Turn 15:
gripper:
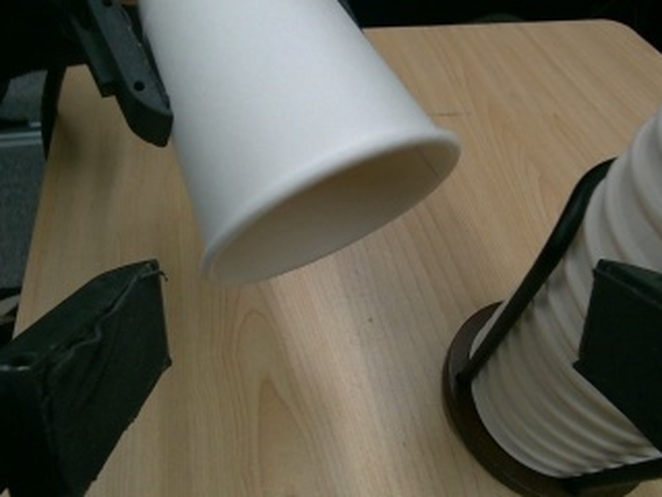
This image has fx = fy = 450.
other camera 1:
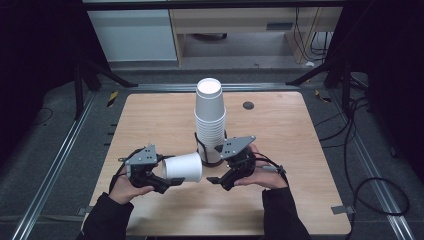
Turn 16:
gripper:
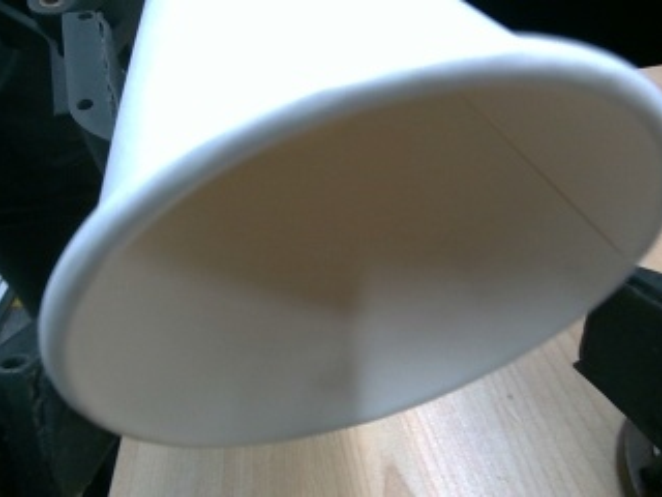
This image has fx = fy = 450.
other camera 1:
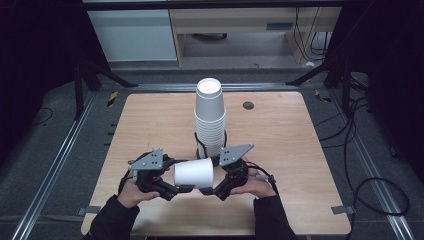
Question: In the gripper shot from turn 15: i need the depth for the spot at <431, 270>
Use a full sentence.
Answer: From where the picture was taken, the spot at <431, 270> is about 287 mm away.

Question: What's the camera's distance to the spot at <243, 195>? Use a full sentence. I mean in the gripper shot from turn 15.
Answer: From the lens, the spot at <243, 195> is about 108 mm away.

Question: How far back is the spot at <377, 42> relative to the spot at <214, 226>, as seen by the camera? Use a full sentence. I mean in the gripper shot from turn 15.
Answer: The extra depth of the spot at <377, 42> over the spot at <214, 226> is 342 mm.

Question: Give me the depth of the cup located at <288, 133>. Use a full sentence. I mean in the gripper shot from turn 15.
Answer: The cup located at <288, 133> lies at roughly 107 mm from the camera.

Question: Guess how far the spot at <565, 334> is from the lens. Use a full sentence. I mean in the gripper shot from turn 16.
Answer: The spot at <565, 334> lies at roughly 240 mm from the camera.

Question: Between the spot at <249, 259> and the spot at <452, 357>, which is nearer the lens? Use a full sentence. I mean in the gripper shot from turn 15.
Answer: Of the spot at <452, 357> and the spot at <249, 259>, the camera is closer to the spot at <249, 259>.

